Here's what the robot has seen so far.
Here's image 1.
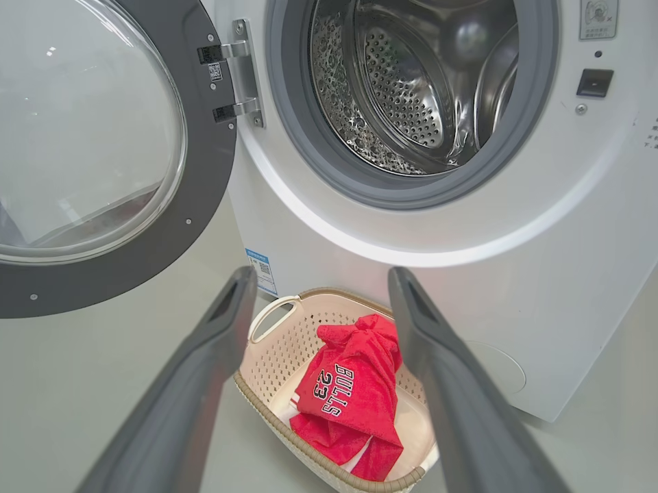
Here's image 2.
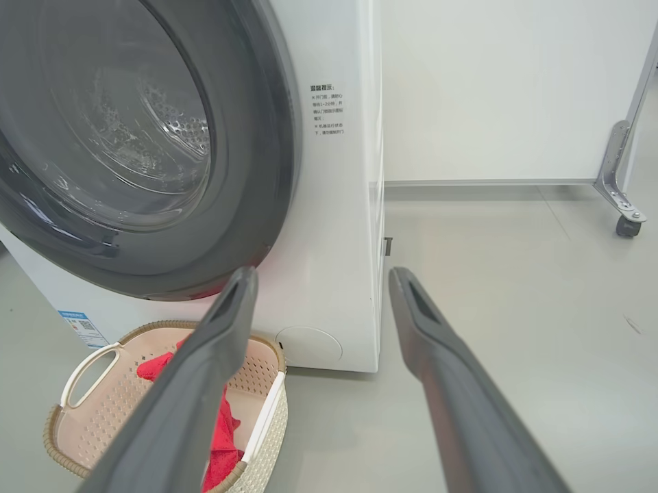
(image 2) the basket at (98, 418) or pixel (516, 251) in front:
the basket at (98, 418)
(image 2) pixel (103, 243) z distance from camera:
42.5 centimeters
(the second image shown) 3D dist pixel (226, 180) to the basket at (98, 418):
38.8 centimeters
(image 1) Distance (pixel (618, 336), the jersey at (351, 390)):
54.4 centimeters
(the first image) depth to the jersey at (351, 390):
38.7 centimeters
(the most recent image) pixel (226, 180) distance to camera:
34.2 centimeters
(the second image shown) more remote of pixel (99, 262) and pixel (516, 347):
pixel (516, 347)
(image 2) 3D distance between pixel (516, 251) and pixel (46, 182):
90.5 centimeters
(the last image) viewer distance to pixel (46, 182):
42.2 centimeters
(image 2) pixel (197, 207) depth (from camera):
38.0 centimeters
